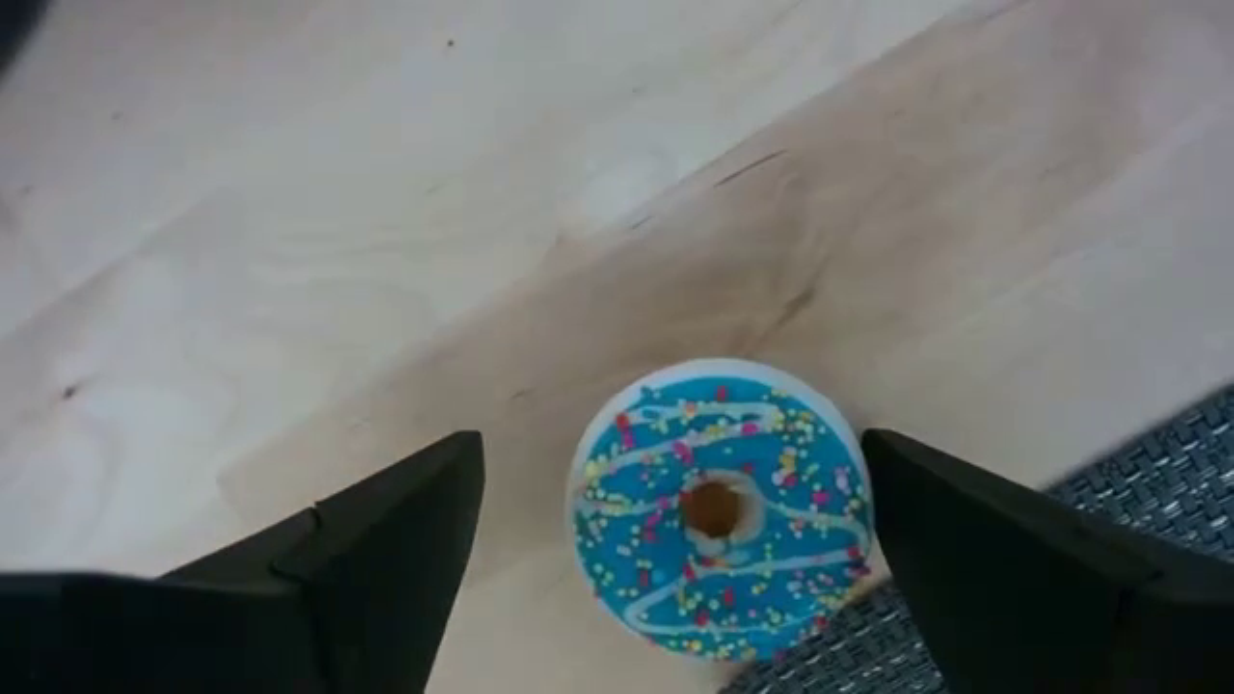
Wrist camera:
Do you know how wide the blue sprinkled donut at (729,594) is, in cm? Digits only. 4.3
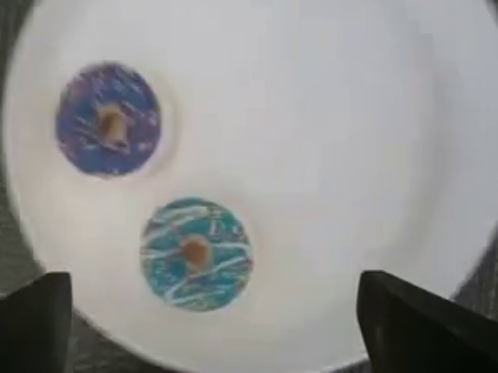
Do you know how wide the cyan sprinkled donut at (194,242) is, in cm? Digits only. 4.3
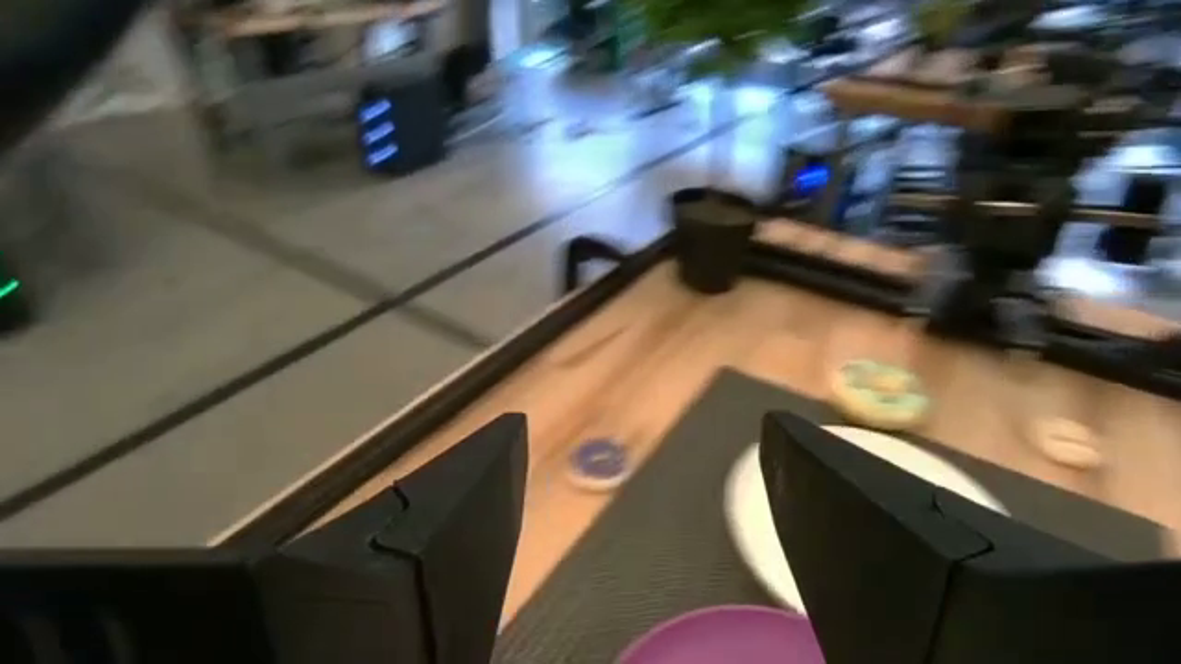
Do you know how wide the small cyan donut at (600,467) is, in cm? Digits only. 4.6
